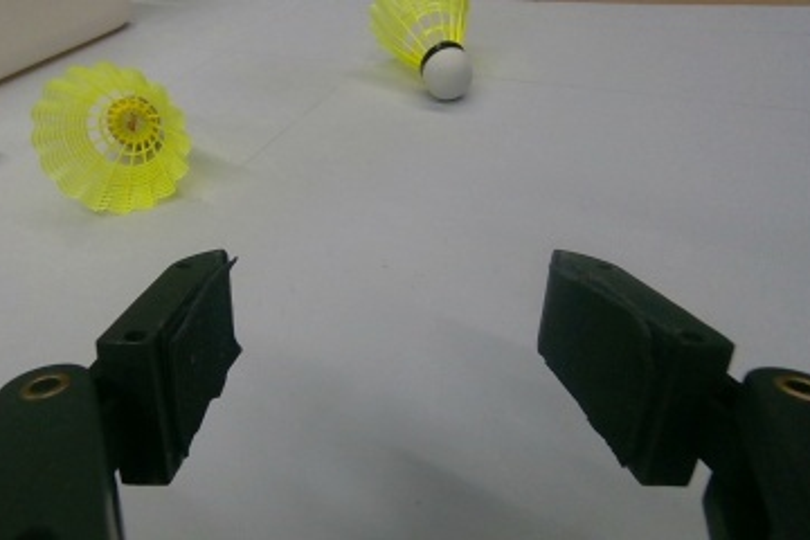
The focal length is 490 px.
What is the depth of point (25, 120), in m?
0.316
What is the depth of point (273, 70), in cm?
33.4
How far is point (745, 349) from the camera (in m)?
0.142
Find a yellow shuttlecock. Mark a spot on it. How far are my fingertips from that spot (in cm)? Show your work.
Where the fingertips would meet: pixel (386, 298), depth ≈ 11.2 cm
Yellow shuttlecock: pixel (111, 140), depth ≈ 24.8 cm
Forward = object depth − fingertip depth = 24.8 − 11.2 = 13.6 cm
Right of the fingertips ≈ -12.9 cm
Down from the fingertips ≈ -7.2 cm
Straight-line distance = √(forward² + right² + down²) = √(13.6² + (-12.9)² + (-7.2)²) = 20.1 cm
